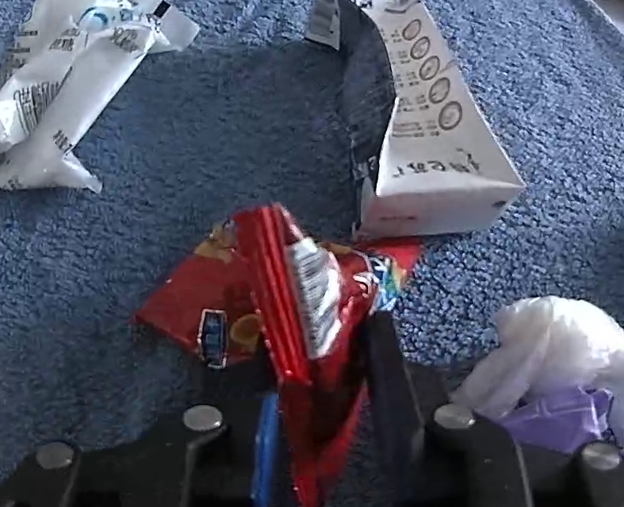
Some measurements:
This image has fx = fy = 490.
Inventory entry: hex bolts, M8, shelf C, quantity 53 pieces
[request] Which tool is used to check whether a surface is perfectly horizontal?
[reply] A spirit level
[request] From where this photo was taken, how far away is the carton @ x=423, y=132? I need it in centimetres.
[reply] 15.2 cm
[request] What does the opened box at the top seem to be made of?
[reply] Thin cardboard
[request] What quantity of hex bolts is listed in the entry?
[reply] 53 pieces
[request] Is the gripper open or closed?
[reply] The gripper is partly closed, with its fingers around a red wrapper.
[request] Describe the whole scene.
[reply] Several pieces of packaging lie on a blue, towel-like surface, including a white wrapper, an opened box and a crumpled white bag near something purple. At the bottom, a black gripper is at a shiny red wrapper.
